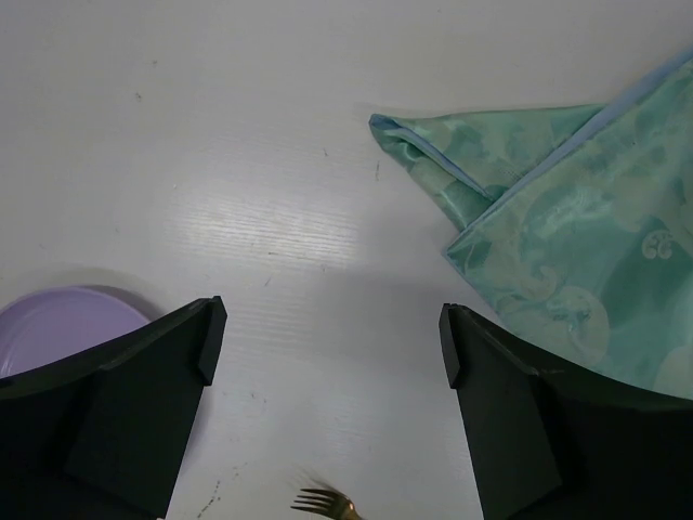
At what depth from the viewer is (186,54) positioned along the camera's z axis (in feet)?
1.174

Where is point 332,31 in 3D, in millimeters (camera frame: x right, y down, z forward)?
(-11, -192, 349)

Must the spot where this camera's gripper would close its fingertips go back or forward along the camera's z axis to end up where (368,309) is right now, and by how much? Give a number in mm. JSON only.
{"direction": "forward", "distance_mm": 209}

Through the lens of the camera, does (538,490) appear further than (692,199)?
No

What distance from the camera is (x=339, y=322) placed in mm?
360

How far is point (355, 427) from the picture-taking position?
0.365m

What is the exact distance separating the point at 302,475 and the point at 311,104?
31.7 centimetres

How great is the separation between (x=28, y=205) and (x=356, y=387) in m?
0.329

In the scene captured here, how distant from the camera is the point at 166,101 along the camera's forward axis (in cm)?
36.0

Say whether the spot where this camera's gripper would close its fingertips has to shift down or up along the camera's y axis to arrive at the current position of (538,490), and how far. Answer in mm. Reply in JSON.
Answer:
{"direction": "down", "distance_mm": 26}

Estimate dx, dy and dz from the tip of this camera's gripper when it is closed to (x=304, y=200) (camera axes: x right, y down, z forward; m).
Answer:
(-0.029, -0.069, 0.208)

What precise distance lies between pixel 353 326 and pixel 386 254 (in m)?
0.067

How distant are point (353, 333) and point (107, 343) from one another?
0.877 feet

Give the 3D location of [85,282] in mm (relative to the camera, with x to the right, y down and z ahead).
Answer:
(-230, 16, 371)

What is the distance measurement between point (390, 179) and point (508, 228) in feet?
0.342

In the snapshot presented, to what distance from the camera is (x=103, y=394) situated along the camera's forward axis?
0.276 ft

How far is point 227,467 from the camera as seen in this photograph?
1.222 ft

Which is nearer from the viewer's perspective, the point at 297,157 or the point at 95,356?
the point at 95,356

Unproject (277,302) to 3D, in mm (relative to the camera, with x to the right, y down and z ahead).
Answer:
(-58, 33, 362)

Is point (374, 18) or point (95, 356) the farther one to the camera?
point (374, 18)

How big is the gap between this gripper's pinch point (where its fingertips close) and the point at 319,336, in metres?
0.218

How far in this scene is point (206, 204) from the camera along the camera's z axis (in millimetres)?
362

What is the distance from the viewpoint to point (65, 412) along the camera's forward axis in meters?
0.073

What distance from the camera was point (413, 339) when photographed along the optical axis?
14.09 inches

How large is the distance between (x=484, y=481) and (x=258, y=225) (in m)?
0.288
